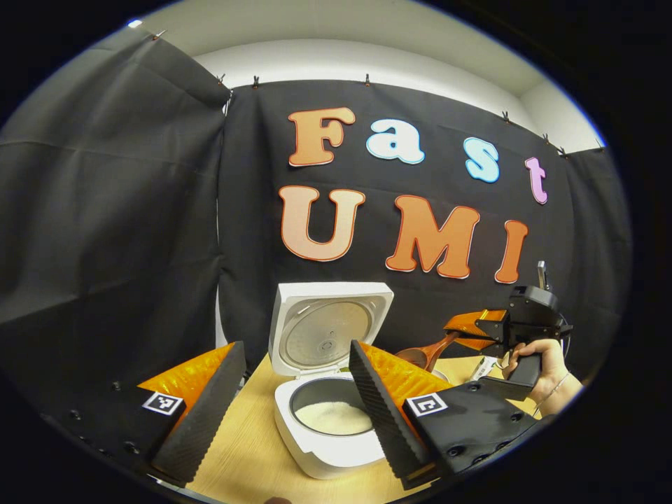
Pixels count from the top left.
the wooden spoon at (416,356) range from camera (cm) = 26.8
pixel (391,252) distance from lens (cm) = 80.0
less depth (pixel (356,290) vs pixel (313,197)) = pixel (356,290)
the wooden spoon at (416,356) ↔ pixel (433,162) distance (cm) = 79.2
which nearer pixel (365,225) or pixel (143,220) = pixel (143,220)
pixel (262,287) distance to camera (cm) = 88.6
